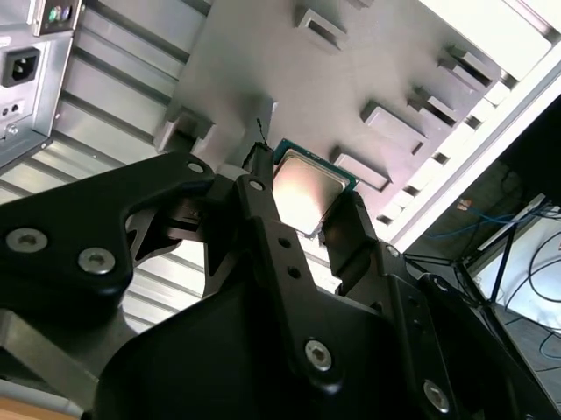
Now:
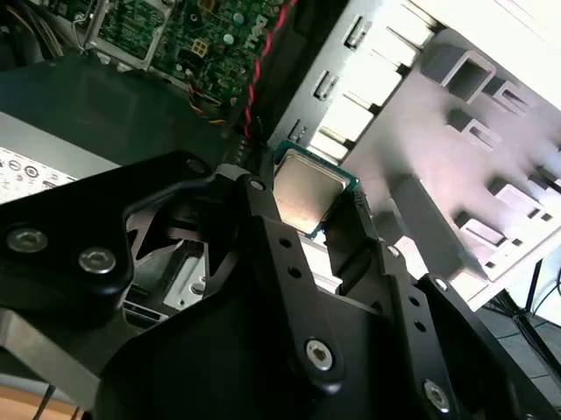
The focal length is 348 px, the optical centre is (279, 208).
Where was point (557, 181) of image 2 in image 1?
[429, 100]
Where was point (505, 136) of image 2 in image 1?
[368, 44]
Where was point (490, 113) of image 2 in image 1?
[343, 12]
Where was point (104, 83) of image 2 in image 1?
out of view
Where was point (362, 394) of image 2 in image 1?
on the gripper
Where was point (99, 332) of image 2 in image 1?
on the gripper
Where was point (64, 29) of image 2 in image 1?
out of view
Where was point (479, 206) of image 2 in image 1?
[353, 141]
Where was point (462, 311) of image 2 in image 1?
on the gripper
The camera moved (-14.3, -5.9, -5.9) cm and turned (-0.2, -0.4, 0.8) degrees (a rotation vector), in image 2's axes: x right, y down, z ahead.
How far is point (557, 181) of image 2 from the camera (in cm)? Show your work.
Match in image 1: (429, 100)
Lens distortion: small
Corrected for the turn = (429, 100) rotated by (0.2, 0.4, -0.8) degrees = (431, 96)
Disparity in x = 431 − 557 = -126 px
Pixels from centre = 431 − 279 = 152 px
Depth = (focal length × move right − pixels from centre × move ahead) ÷ disparity = (348 × (-14.3) − 152 × (-5.9)) ÷ (-126) = (-4976.4 − (-896.8)) ÷ (-126) = -4079.6 ÷ (-126) = 32.4 cm
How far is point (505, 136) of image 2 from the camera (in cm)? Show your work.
Match in image 1: (368, 44)
Lens distortion: small
Corrected for the turn = (368, 44) rotated by (0.2, 0.4, -0.8) degrees = (368, 41)
Disparity in x = 368 − 505 = -137 px
Pixels from centre = 368 − 279 = 89 px
Depth = (focal length × move right − pixels from centre × move ahead) ÷ disparity = (348 × (-14.3) − 89 × (-5.9)) ÷ (-137) = (-4976.4 − (-525.1)) ÷ (-137) = -4451.3 ÷ (-137) = 32.5 cm
